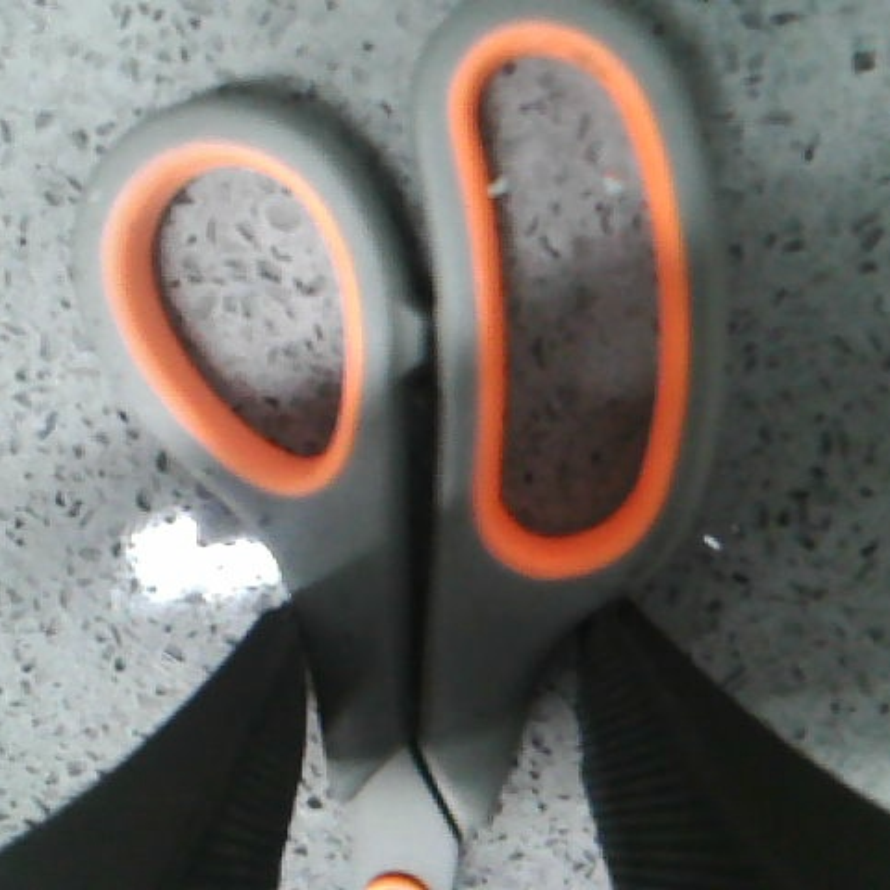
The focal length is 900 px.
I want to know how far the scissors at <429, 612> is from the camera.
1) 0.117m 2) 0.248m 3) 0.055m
1)
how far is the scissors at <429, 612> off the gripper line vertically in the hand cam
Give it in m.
0.007m up.
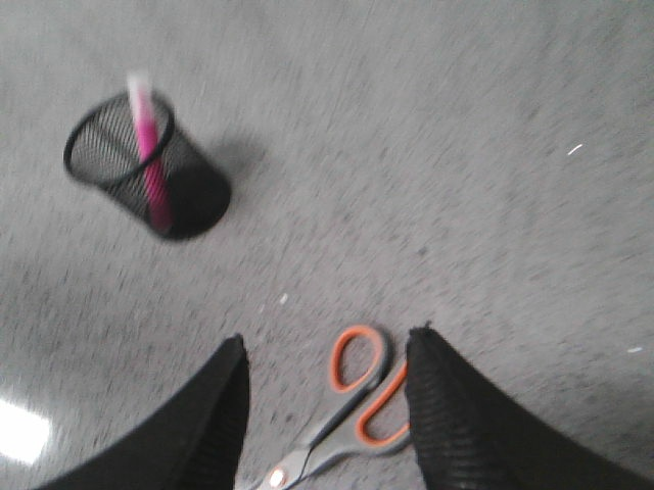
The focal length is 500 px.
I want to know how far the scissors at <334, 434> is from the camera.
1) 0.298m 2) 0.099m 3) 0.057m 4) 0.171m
1)
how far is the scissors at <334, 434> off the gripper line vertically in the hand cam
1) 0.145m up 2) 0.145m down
2)
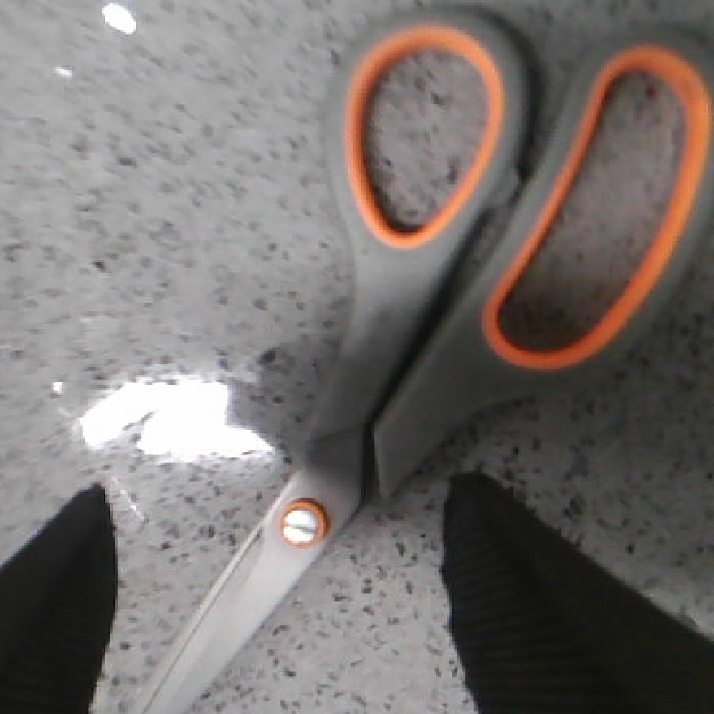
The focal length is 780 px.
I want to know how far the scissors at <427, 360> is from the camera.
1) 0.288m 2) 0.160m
2)
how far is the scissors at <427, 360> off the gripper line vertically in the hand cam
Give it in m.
0.009m up.
